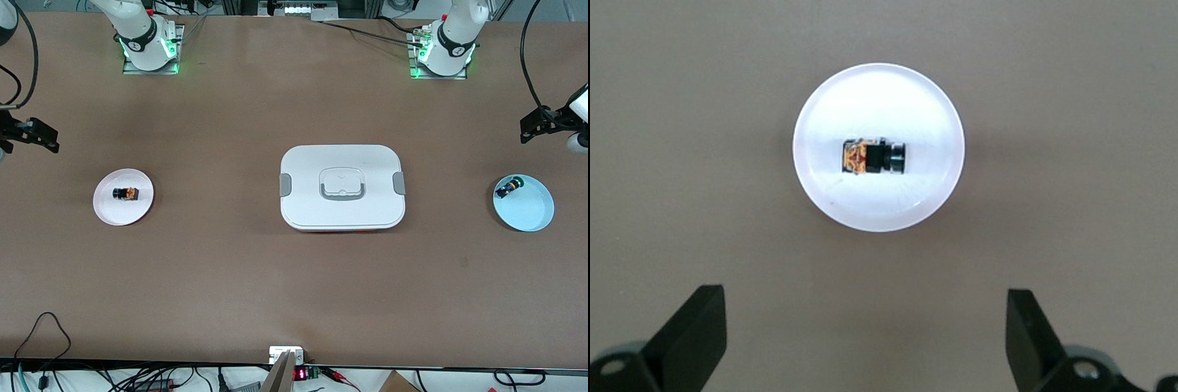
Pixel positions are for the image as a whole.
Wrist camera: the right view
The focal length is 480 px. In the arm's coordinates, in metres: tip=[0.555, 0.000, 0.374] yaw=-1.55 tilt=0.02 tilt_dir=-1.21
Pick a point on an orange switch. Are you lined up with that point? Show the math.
Orange switch: pixel (873, 156)
Spot straight below the gripper: (882, 147)
Gap right in the image ≈ -0.010 m
Gap up in the image ≈ -0.010 m
Image right, in the arm's axes = (cos(yaw), sin(yaw)) = (cos(-1.55), sin(-1.55)) = (0.021, -1.000)
Image up, in the arm's axes = (-sin(yaw), cos(yaw)) = (1.000, 0.021)
Move = gap right * image right + gap up * image up = -0.010 * (0.021, -1.000) + (-0.010) * (1.000, 0.021) = (-0.010, 0.010) m
New position = tip + move = (0.555, 0.000) + (-0.010, 0.010) = (0.545, 0.010) m
Length of the move = sqrt((-0.010)^2 + 0.010^2) = 0.014 m
Lined up (within 0.02 m)? 0.014 < 0.02, so yes
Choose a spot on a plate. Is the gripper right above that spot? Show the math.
Plate: pixel (873, 101)
Spot straight below the gripper: (882, 147)
Gap right in the image ≈ -0.010 m
Gap up in the image ≈ 0.047 m
Image right, in the arm's axes = (cos(yaw), sin(yaw)) = (cos(-1.55), sin(-1.55)) = (0.021, -1.000)
Image up, in the arm's axes = (-sin(yaw), cos(yaw)) = (1.000, 0.021)
Move = gap right * image right + gap up * image up = -0.010 * (0.021, -1.000) + 0.047 * (1.000, 0.021) = (0.047, 0.011) m
New position = tip + move = (0.555, 0.000) + (0.047, 0.011) = (0.602, 0.011) m
Length of the move = sqrt(0.047^2 + 0.011^2) = 0.048 m
Lined up (within 0.02 m)? 0.048 >= 0.02, so no
